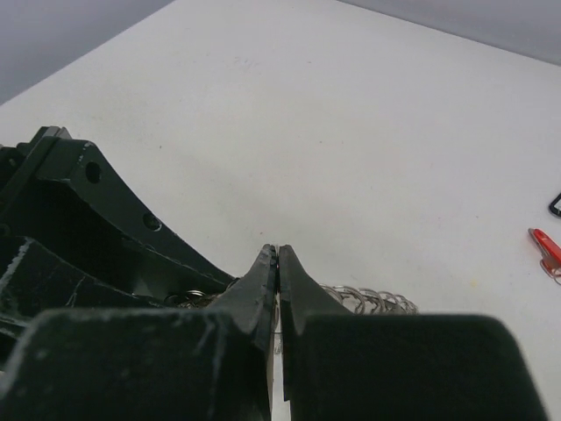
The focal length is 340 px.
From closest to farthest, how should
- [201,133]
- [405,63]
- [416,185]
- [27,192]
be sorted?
[27,192] < [416,185] < [201,133] < [405,63]

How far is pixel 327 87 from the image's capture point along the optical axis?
48.3 centimetres

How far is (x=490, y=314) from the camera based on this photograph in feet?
0.976

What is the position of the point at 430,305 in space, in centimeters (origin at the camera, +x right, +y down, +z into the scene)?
(13.5, 8.4, 30.6)

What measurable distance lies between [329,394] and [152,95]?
554 mm

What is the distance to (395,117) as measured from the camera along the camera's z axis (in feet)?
1.436

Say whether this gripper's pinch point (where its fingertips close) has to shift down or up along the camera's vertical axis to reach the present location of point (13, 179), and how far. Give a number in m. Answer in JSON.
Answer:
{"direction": "up", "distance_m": 0.028}

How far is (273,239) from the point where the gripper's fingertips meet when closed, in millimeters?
209

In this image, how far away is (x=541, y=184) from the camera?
36.5 centimetres

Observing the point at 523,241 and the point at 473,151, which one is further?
the point at 473,151

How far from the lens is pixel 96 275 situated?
144 mm

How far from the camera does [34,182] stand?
112mm

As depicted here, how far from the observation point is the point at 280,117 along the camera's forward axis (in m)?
0.458

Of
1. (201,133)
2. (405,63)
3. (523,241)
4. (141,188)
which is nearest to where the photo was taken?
(523,241)

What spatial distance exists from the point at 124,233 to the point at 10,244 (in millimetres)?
39

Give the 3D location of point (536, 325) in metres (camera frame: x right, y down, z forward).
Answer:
(0.218, 0.097, 0.289)

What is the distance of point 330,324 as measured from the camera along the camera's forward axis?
34 millimetres

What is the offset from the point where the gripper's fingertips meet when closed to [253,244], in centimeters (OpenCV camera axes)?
(-2.8, 1.5, 20.7)

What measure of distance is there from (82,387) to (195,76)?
556 millimetres

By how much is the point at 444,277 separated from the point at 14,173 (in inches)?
12.88

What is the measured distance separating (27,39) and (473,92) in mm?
700

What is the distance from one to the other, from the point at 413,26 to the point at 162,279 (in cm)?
57.7

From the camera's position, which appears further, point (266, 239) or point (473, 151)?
point (473, 151)

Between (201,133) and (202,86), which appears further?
(202,86)

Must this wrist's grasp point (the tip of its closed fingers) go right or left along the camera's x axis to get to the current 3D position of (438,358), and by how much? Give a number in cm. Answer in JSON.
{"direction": "right", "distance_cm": 1.6}

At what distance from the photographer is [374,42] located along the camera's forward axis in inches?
20.89

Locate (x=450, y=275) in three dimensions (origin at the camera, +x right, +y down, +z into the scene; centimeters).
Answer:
(15.9, 5.9, 31.9)
